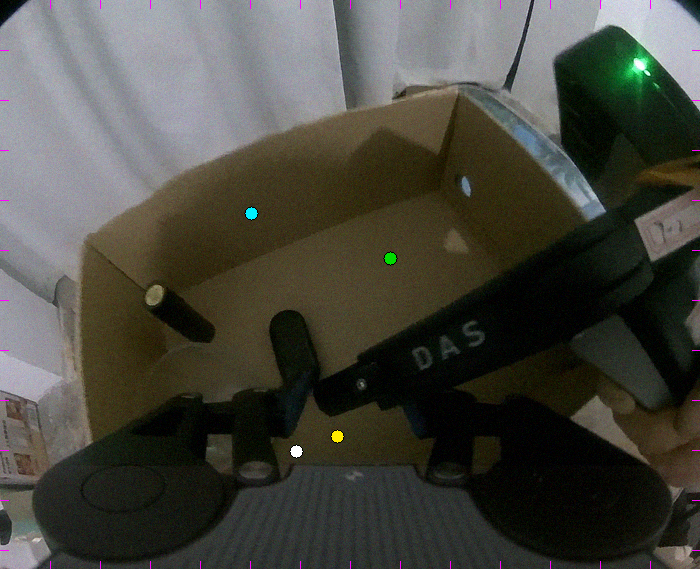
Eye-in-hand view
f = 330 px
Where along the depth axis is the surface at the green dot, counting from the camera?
28.8 centimeters.

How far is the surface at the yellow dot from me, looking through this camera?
That's 22.9 centimeters.

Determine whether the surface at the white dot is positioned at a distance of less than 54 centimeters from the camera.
yes

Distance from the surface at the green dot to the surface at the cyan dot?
~12.8 centimeters

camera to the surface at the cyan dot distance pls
25.4 centimeters from the camera.

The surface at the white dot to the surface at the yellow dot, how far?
Around 3.5 centimeters, point to point.

